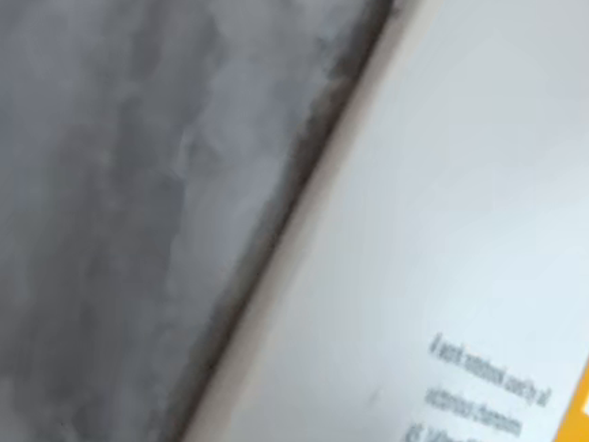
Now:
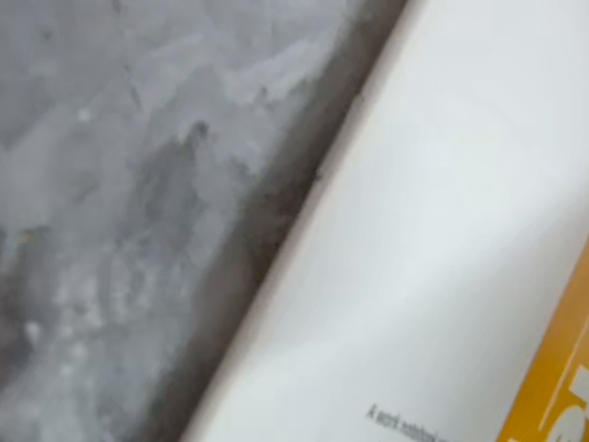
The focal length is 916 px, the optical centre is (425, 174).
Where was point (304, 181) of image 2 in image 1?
[373, 20]
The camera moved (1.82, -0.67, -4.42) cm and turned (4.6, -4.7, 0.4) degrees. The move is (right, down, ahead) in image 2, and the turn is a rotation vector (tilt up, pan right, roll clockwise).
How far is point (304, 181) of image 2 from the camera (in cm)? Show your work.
Match in image 1: (373, 20)
Lens distortion: small, but non-square pixels can throw off triangulation
Depth ≈ 12.4 cm
